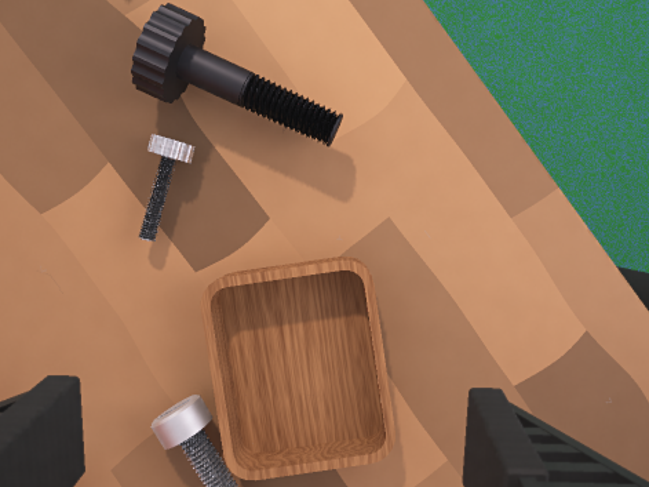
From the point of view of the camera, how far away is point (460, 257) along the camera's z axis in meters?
0.349

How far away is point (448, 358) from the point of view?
352 mm

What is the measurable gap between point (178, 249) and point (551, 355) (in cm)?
22.6

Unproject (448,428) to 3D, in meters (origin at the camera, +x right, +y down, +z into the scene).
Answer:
(0.073, 0.109, 0.355)

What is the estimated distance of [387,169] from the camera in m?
0.348

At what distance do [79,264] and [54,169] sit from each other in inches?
2.20

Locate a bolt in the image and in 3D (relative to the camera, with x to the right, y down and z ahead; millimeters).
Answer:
(183,61), at (-72, -93, 315)

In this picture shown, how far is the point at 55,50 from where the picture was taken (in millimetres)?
351

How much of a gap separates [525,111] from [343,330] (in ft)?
2.564

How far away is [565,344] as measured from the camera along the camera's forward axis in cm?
35.0

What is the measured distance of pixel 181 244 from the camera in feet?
1.162

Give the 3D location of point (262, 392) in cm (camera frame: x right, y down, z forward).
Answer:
(-3.5, 8.6, 35.4)

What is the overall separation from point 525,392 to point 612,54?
0.842 meters

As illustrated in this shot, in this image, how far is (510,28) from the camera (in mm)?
999

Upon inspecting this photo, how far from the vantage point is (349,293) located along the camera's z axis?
34.9 cm

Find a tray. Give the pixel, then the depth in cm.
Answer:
(298, 369), 35.3 cm
